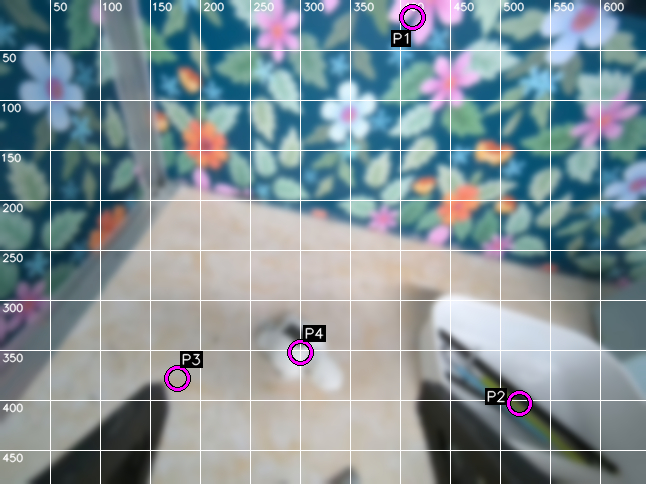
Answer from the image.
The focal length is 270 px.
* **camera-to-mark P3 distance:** 11.3 inches
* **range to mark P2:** 14.1 inches
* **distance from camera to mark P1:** 14.6 inches
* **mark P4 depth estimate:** 11.7 inches
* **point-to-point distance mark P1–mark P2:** 19.1 inches
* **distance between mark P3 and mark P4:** 5.4 inches
